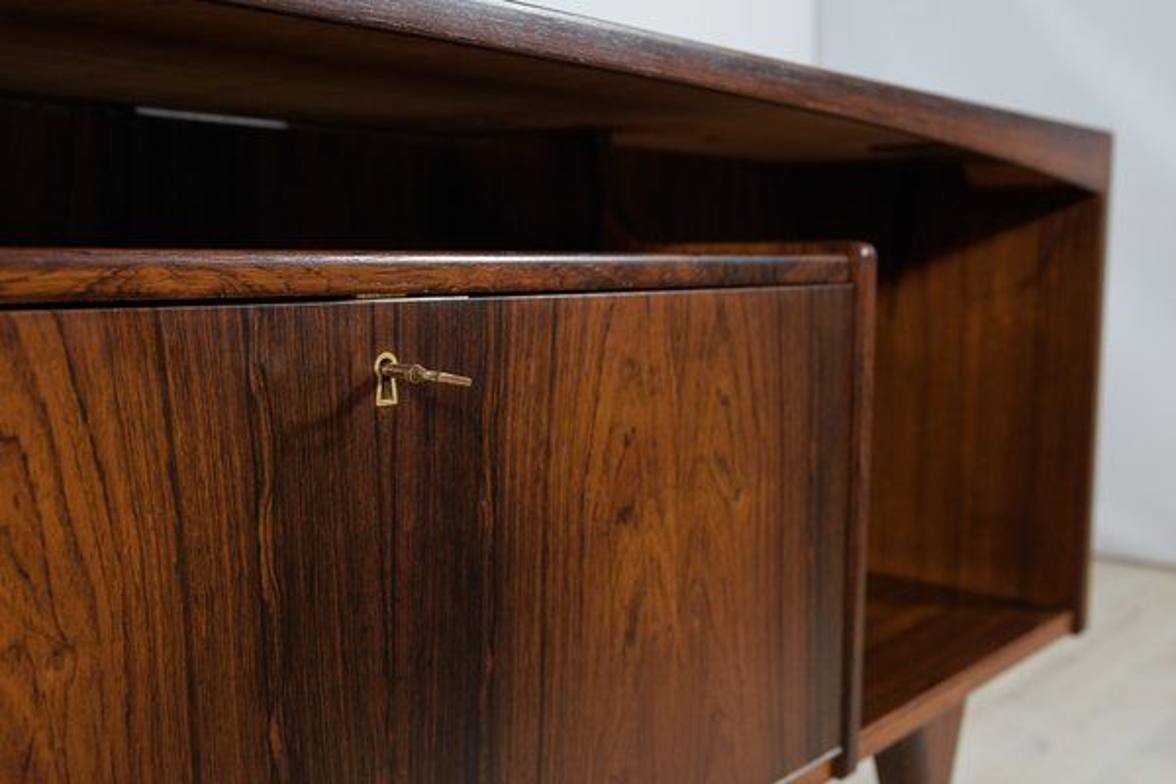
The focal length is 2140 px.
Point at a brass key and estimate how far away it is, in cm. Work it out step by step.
Position in the image: (408, 375)
Edge pixels: (377, 377), (471, 379)
Size in the image = sqrt((471 - 377)^2 + (379 - 377)^2) = 94 px
Physical size: about 4.5 cm
Depth = focal length * physical size / size in the image = 2140 * 4.5 / 94 = 102.4 cm
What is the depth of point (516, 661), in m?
1.096
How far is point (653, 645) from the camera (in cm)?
116.1
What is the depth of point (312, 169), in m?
1.461
